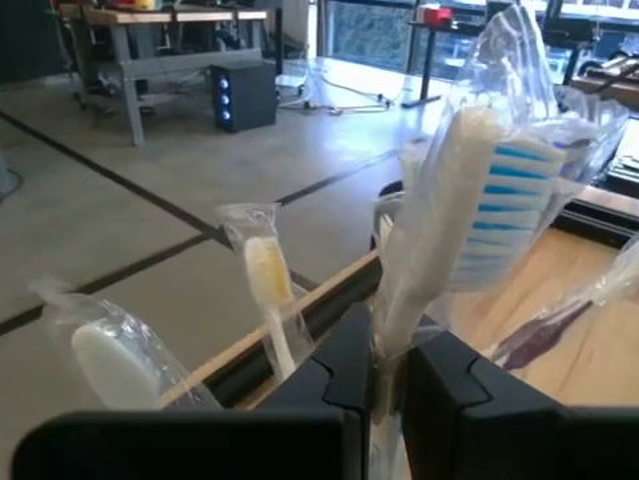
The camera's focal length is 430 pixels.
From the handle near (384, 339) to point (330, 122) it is 383.4 centimetres.
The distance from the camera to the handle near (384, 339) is 8.2 centimetres.
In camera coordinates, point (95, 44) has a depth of 322.9 centimetres.
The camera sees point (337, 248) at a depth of 205.3 centimetres.
